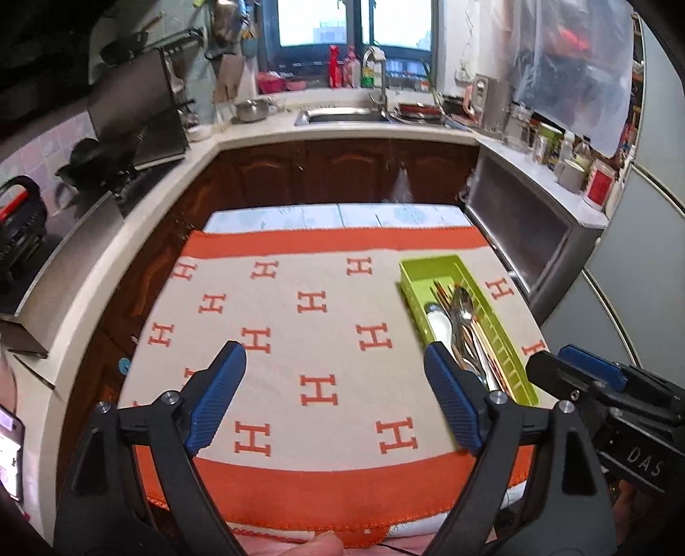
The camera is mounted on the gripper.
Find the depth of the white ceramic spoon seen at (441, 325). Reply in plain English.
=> Measured from the camera, the white ceramic spoon seen at (441, 325) is 35.8 centimeters away.
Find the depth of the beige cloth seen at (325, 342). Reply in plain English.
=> Measured from the camera, the beige cloth seen at (325, 342) is 37.0 centimeters away.
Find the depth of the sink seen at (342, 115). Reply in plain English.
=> Measured from the camera, the sink seen at (342, 115) is 113.9 centimeters away.
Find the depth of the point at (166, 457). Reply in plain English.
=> Measured from the camera, the point at (166, 457) is 4.7 centimeters away.
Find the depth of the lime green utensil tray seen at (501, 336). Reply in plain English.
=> Measured from the camera, the lime green utensil tray seen at (501, 336) is 32.1 centimeters away.
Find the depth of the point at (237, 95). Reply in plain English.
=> Measured from the camera, the point at (237, 95) is 107.4 centimeters away.
